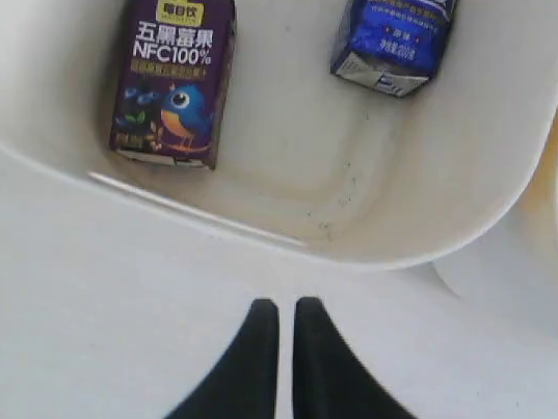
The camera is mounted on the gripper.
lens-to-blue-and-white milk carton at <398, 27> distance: 0.237 m.
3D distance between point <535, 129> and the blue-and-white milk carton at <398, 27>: 0.116 m.
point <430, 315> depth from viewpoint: 0.277 m.
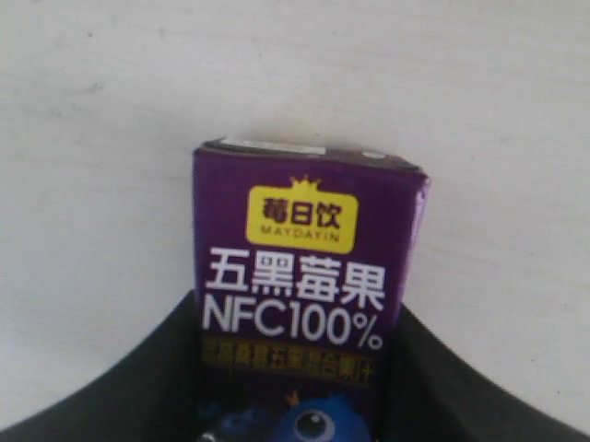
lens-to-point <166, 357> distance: 0.081 m.
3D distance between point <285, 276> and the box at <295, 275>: 0.002 m.
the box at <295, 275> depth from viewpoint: 0.093 m.
